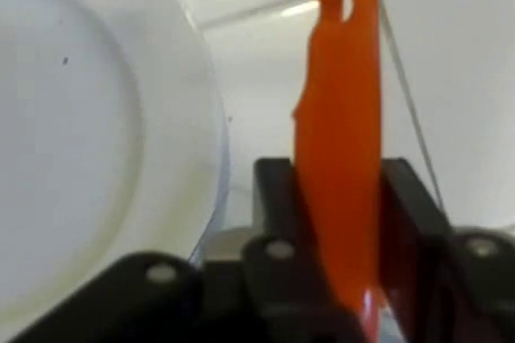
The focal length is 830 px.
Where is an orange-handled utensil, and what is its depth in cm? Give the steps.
Pixel: (339, 109)
Edge pixels: (294, 143), (380, 142)
Span in pixels = sqrt((380 - 294)**2 + (143 - 142)**2) = 86 px
Actual span ~ 1.6 cm
Depth = focal length * actual span / span in pixels = 830 * 1.6 / 86 = 15.4 cm
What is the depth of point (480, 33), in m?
0.332
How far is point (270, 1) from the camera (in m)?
0.349
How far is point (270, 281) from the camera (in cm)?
12.0
